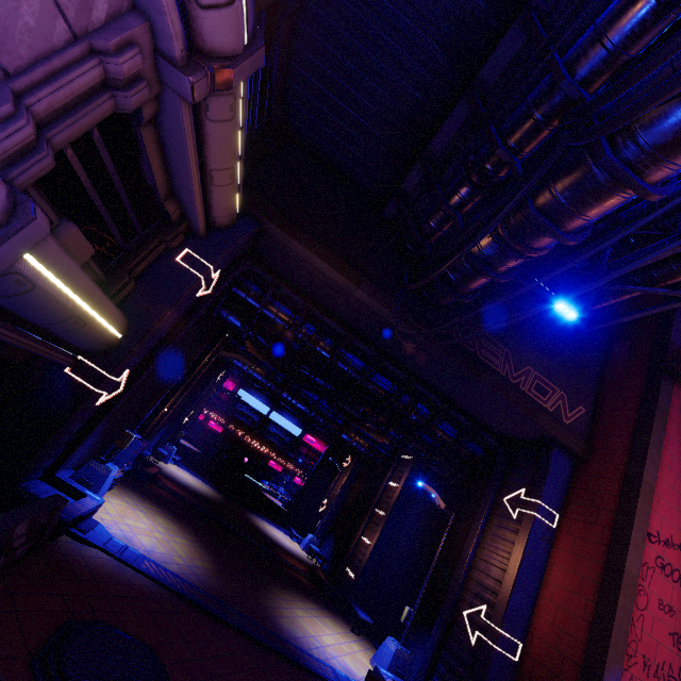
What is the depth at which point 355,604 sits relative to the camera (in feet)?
48.4

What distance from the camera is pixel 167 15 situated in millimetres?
4617

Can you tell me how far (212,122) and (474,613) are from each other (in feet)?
49.9

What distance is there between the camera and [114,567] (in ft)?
25.7

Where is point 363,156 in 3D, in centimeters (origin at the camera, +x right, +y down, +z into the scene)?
(73, -582, 1080)

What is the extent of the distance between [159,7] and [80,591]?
971cm

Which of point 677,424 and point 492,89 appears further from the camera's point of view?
point 677,424

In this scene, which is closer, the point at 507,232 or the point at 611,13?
the point at 611,13

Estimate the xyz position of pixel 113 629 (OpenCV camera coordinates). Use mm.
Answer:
(-3907, 4968, 5855)

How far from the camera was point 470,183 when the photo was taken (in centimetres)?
824

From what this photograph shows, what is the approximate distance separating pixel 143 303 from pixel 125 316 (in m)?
0.57

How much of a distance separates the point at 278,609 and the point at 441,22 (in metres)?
16.7

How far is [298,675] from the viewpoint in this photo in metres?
8.37

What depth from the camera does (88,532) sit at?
8.27 meters

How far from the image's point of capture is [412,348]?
12.0 metres

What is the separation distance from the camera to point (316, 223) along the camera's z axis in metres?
10.9

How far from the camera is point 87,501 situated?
8.95m

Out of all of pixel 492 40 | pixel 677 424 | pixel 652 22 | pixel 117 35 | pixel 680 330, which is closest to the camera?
pixel 117 35

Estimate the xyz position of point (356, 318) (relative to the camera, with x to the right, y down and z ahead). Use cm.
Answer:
(60, -79, 1237)

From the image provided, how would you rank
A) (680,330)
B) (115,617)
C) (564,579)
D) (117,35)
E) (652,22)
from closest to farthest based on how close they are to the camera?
(117,35) → (652,22) → (115,617) → (564,579) → (680,330)

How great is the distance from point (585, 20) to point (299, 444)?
146 feet

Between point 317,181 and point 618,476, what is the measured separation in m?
13.3

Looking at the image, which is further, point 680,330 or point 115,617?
point 680,330
